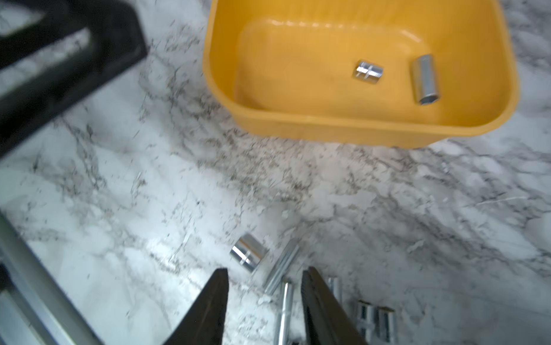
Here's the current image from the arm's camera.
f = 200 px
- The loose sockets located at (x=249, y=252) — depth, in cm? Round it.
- I'd say 19 cm.
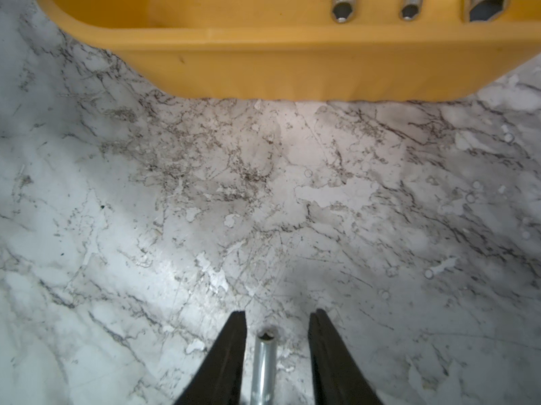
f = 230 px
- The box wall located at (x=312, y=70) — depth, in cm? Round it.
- I'd say 10 cm.
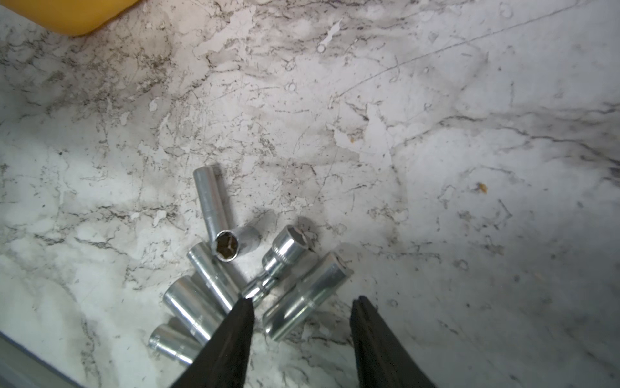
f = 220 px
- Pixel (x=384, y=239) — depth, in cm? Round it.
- I'd say 11 cm.
